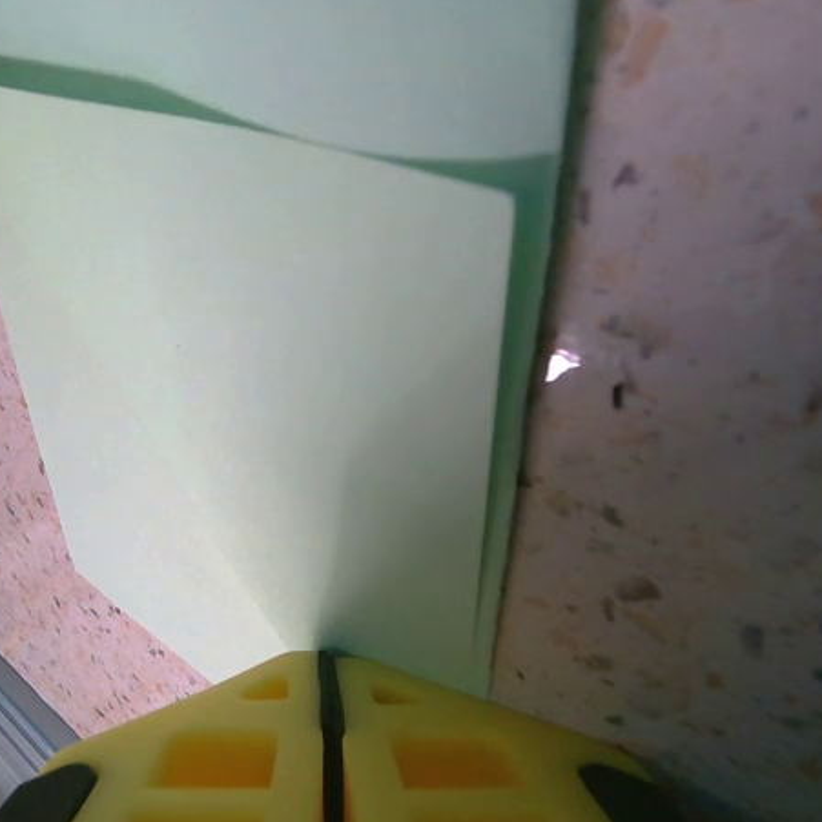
Query: Left/right offset of the paper at column 268, row 345 with respect to the end effector?
Result: Left 0.7cm
